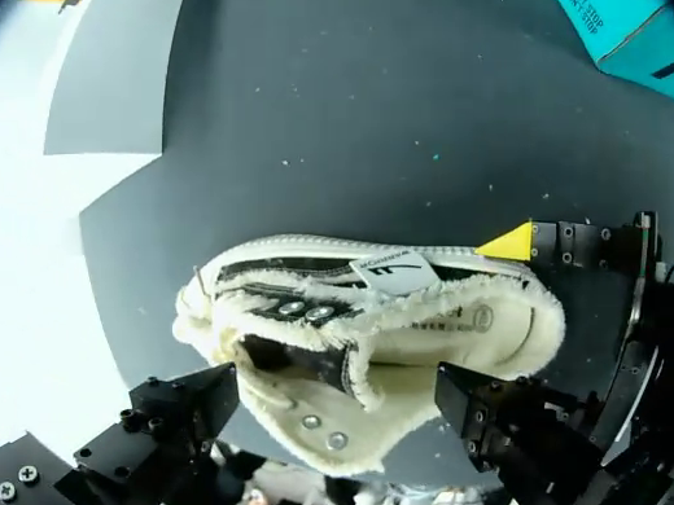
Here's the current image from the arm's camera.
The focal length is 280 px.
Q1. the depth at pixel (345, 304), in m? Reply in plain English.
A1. Pixel (345, 304) appears at a camera distance of 0.105 m.

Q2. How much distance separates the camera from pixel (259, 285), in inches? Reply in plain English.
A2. The distance between the lens and pixel (259, 285) is 5.9 in.

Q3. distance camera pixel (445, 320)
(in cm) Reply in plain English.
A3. Seen from the camera, pixel (445, 320) lies at a depth of 15.1 cm.

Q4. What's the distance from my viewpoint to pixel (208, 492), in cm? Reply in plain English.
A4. The distance between the lens and pixel (208, 492) is 73.4 cm.

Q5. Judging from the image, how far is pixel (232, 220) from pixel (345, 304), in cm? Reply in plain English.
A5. The segment joining pixel (232, 220) and pixel (345, 304) has a length of 15.2 cm.

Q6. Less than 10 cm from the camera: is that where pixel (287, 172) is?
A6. nope

